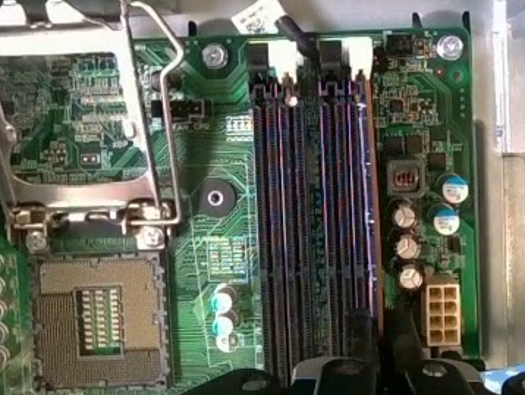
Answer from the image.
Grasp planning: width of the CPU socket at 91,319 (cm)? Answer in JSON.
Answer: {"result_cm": 4.0}
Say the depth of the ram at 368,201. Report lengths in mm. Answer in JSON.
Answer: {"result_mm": 170}
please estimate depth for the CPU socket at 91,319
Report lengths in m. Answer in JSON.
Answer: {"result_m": 0.179}
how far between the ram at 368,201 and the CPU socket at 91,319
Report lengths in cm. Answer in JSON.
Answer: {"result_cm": 9.4}
